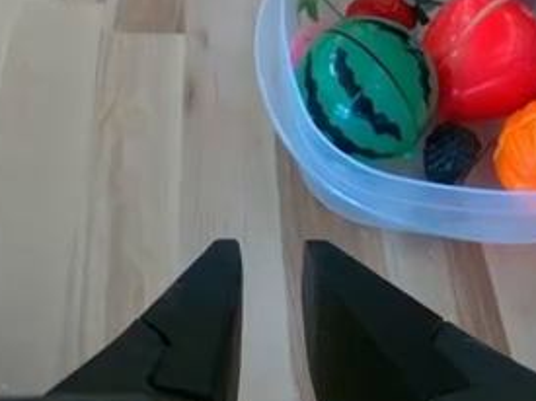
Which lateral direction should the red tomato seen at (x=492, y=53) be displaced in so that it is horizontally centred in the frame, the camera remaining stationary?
left

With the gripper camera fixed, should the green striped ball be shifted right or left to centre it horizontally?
left

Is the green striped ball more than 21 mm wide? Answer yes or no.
yes

